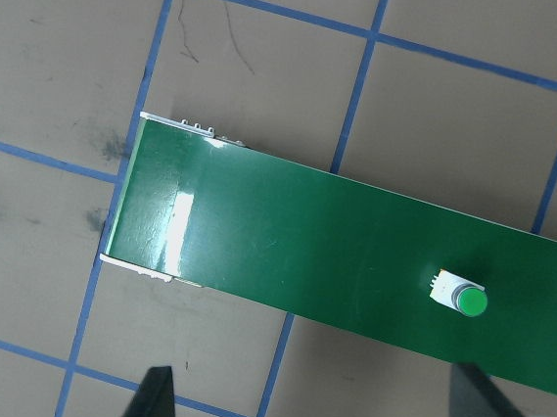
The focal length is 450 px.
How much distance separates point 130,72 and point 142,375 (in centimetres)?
36.6

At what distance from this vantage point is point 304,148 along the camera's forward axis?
532 mm

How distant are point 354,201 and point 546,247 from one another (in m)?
0.196

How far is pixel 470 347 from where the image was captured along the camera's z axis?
0.460 meters

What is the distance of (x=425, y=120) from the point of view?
52.4 centimetres

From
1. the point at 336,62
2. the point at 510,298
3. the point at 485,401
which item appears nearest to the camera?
the point at 485,401

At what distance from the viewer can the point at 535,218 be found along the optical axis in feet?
1.717

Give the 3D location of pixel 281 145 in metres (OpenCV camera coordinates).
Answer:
(0.003, -0.074, 0.533)

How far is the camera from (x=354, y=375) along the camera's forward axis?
21.33 inches

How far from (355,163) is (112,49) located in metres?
0.319

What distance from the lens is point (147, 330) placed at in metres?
0.551

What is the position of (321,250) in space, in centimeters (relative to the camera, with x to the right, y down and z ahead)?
(4.4, 4.3, 46.3)

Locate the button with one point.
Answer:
(459, 294)

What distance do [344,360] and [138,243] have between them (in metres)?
0.276

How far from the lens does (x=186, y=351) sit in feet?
1.805

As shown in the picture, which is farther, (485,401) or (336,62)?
(336,62)

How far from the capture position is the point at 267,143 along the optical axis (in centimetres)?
53.3

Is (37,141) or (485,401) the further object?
(37,141)
